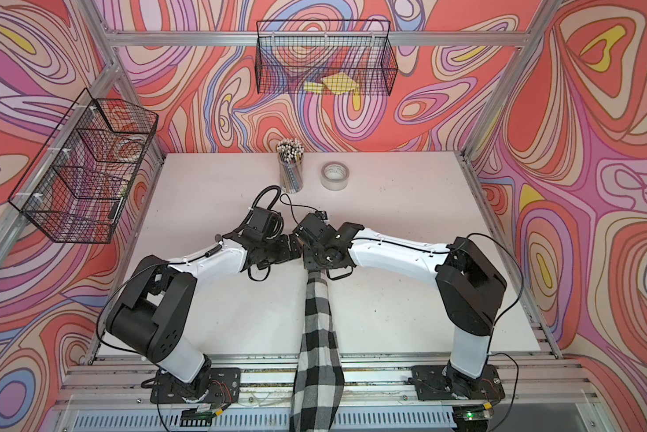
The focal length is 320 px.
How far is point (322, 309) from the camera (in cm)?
81.6
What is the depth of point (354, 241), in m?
0.616
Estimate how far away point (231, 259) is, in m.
0.608
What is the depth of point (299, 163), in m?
1.025
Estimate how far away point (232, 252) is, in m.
0.619
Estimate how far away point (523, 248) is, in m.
0.976
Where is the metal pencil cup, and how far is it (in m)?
(290, 150), 0.985 m
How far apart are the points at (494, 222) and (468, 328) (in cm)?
71.8
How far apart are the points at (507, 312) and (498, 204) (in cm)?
68.6
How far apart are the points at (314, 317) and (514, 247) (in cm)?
69.2
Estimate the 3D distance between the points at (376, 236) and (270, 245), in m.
0.290
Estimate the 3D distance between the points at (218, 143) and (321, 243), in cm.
71.2
